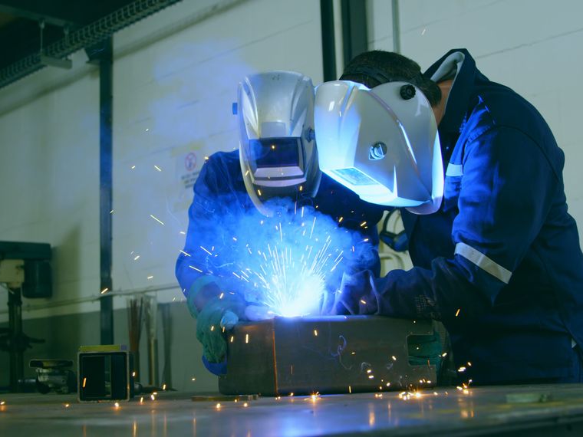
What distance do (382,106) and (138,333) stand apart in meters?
3.86

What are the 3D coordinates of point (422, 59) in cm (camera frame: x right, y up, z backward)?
(61, 74, -387)

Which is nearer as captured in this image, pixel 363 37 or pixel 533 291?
pixel 533 291

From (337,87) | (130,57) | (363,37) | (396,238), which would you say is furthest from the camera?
(130,57)

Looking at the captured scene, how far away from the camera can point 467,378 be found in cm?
179

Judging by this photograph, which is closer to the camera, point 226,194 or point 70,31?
point 226,194

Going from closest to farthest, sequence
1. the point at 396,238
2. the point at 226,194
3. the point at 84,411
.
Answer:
the point at 84,411 < the point at 226,194 < the point at 396,238

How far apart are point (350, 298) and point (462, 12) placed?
2.38m

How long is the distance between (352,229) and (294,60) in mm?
2453

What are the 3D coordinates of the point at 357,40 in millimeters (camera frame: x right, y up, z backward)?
(327, 888, -4125)

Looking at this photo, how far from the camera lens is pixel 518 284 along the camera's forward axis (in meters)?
1.71

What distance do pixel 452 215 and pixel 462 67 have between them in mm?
328

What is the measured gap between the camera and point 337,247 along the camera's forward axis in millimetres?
2180

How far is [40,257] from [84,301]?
54cm

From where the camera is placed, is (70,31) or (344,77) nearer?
(344,77)

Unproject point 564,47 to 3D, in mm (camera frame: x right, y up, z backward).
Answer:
(1102, 691, -3326)

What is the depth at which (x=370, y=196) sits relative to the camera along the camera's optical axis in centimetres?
170

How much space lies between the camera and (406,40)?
396cm

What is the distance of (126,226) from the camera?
5.46 m

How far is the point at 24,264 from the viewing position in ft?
19.7

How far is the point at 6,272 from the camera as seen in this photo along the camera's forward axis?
18.6ft

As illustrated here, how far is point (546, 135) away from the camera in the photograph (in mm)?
1704

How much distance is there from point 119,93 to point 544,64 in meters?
3.21
